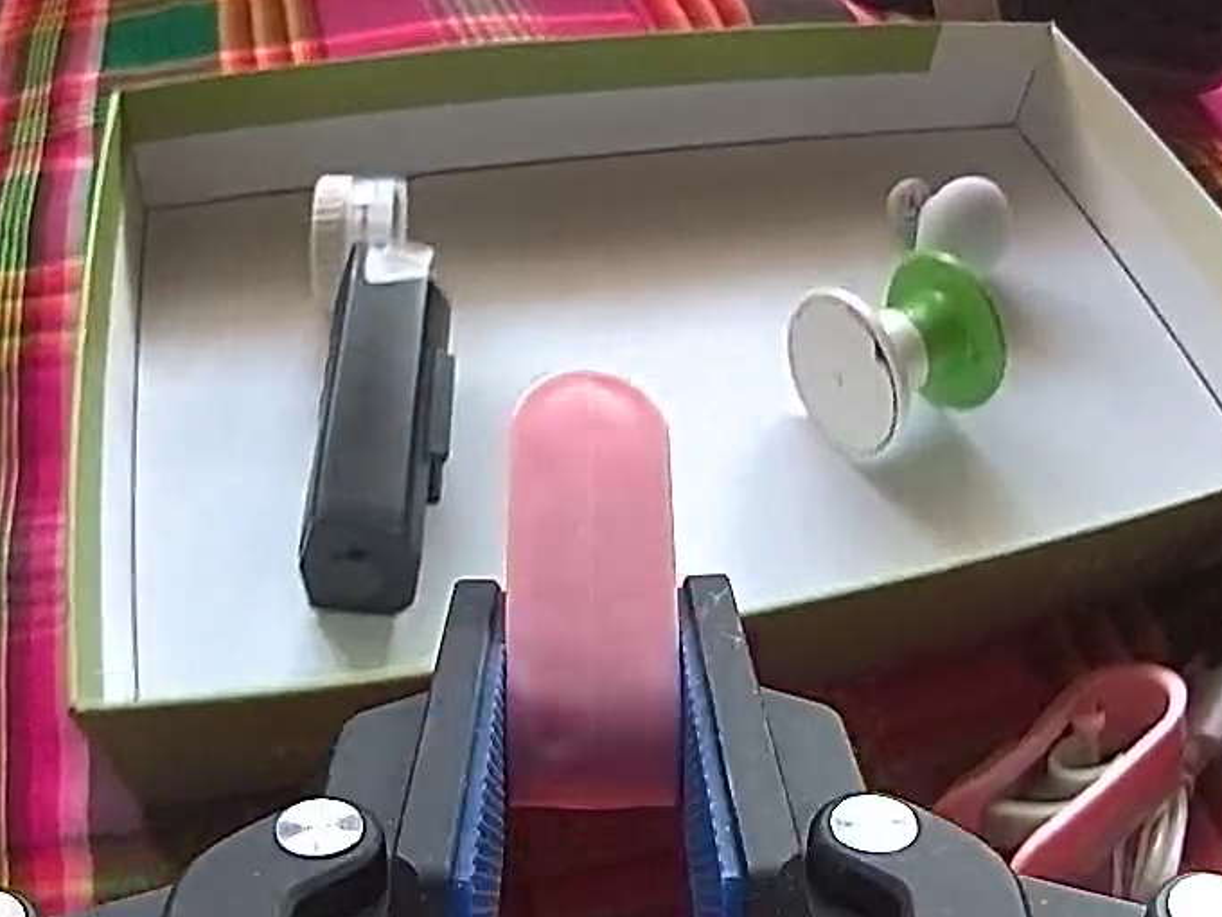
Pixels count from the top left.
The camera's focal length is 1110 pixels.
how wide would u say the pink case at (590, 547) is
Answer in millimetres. 17 mm
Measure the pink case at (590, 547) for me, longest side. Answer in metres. 0.047 m
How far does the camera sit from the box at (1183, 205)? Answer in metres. 0.234 m
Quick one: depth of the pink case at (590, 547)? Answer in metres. 0.111 m
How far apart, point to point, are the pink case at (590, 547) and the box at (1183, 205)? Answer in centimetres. 19.4 cm
